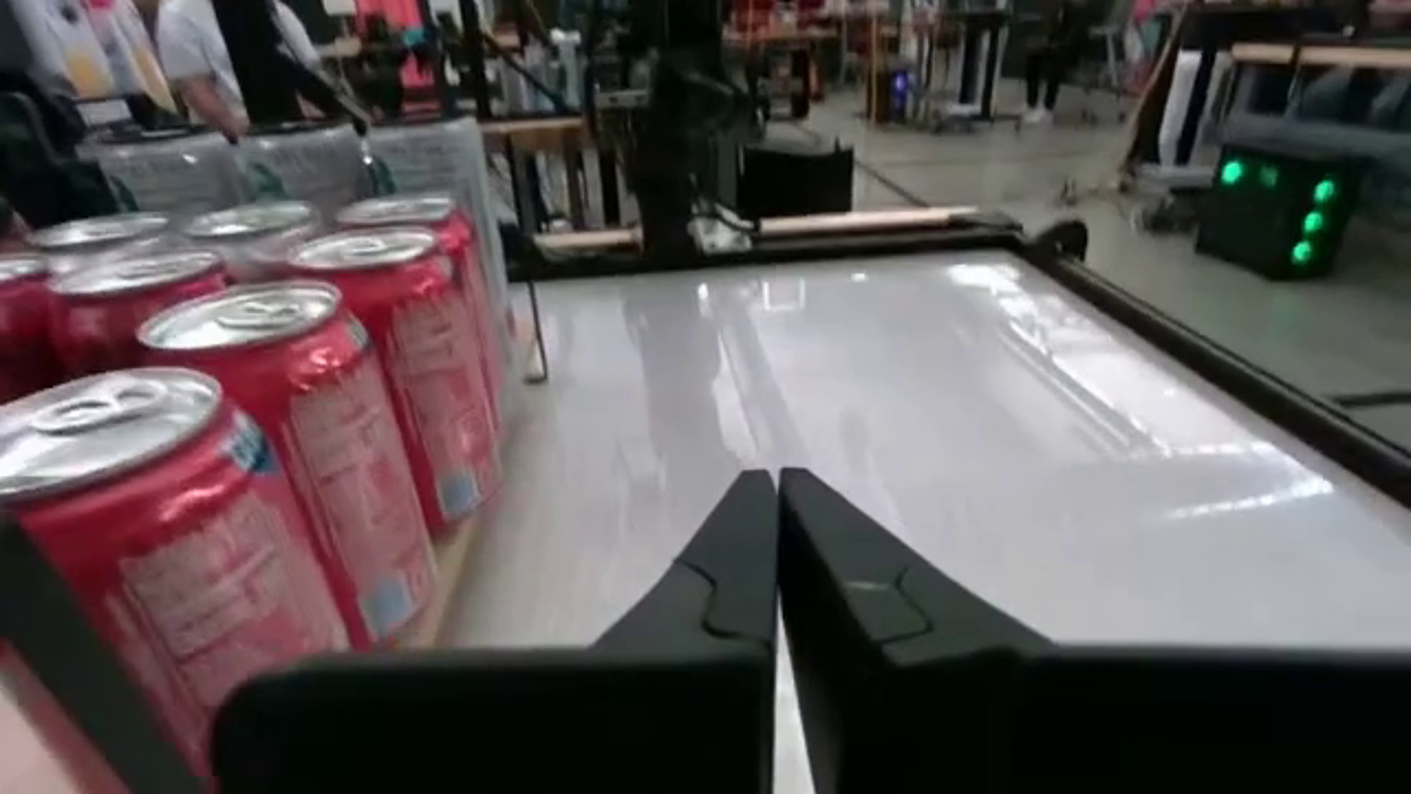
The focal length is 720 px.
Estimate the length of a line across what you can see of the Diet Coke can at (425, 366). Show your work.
Actual size: about 12.0 cm
Opposite edges: (355, 233), (491, 490)
Apparent size = sqrt((491 - 355)^2 + (490 - 233)^2) = 291 px
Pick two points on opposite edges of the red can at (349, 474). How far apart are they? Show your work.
Actual size: about 12.3 cm
Opposite edges: (222, 294), (434, 593)
Apparent size = sqrt((434 - 222)^2 + (593 - 294)^2) = 367 px
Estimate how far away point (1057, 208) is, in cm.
388.2
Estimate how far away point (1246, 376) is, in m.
0.47
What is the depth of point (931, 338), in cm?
56.1
